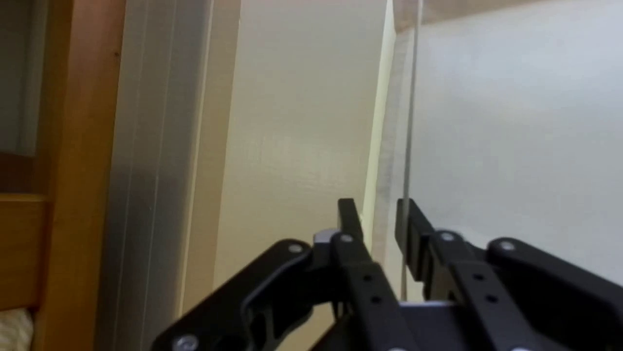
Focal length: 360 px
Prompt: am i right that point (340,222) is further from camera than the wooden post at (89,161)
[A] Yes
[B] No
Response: [B] No

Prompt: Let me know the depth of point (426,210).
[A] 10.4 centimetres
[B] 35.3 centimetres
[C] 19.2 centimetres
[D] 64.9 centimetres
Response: [C] 19.2 centimetres

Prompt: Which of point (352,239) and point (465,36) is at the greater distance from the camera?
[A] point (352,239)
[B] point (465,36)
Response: [B] point (465,36)

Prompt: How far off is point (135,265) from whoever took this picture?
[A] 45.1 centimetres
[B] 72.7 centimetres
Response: [A] 45.1 centimetres

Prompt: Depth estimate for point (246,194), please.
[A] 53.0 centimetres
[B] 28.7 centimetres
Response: [B] 28.7 centimetres

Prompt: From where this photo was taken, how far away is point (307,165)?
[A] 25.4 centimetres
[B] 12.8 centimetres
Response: [A] 25.4 centimetres

